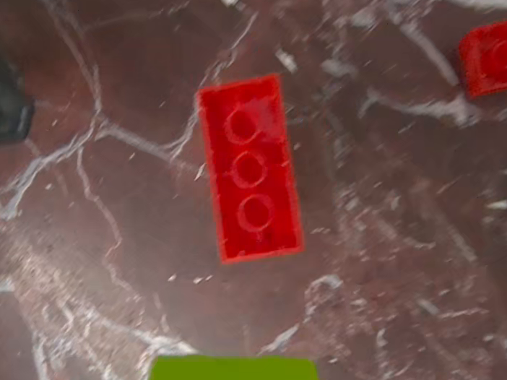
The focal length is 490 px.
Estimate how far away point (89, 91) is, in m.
0.295
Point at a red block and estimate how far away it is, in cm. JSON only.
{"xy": [241, 110], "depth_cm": 18.9}
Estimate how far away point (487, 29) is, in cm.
25.7
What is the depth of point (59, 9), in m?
0.298
